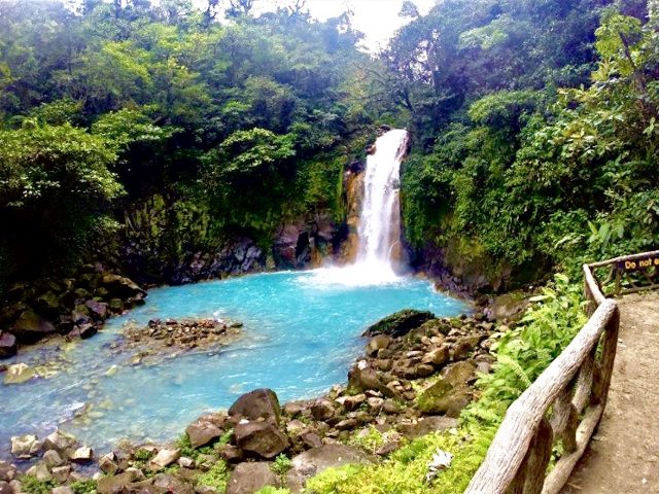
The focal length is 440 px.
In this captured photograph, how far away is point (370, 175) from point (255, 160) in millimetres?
4960

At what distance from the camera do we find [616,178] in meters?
8.89

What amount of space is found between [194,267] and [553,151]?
14006mm

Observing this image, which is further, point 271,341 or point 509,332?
point 271,341

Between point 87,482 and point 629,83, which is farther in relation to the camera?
point 629,83

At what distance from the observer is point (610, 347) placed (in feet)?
12.4

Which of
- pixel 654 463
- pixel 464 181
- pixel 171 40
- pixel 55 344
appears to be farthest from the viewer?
pixel 171 40

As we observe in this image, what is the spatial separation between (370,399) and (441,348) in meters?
2.10

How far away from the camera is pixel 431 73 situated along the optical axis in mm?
18953

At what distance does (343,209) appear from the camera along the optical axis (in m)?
19.4

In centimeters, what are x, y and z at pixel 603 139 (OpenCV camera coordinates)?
(559, -219, 898)

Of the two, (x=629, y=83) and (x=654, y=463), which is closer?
(x=654, y=463)

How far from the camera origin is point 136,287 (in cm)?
1527

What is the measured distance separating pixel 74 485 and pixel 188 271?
13.0 meters

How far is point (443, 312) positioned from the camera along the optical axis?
490 inches

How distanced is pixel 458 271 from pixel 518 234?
2.58 m

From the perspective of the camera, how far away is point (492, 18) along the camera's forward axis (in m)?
17.0

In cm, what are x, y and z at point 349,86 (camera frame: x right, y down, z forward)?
(111, -882, 2430)

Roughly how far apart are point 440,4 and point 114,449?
19.0 meters

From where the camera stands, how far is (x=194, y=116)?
19750 millimetres

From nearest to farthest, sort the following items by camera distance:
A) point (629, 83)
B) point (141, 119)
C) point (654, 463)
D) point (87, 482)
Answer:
1. point (654, 463)
2. point (87, 482)
3. point (629, 83)
4. point (141, 119)

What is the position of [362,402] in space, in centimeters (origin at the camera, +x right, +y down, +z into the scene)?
(57, 268, 757)

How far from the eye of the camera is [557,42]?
12.9m
